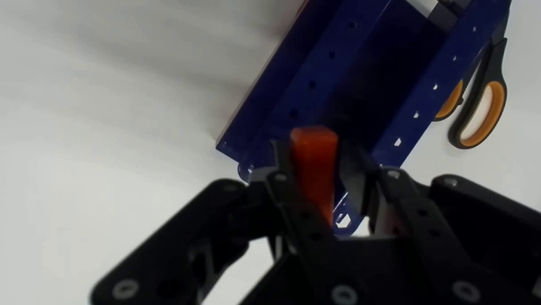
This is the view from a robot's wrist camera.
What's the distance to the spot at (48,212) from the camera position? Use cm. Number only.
32.5
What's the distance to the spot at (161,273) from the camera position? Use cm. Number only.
8.0
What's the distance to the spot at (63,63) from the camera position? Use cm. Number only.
31.0
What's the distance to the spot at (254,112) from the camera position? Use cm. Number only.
29.4
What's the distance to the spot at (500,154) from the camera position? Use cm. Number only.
34.8
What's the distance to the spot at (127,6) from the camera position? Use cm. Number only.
30.7
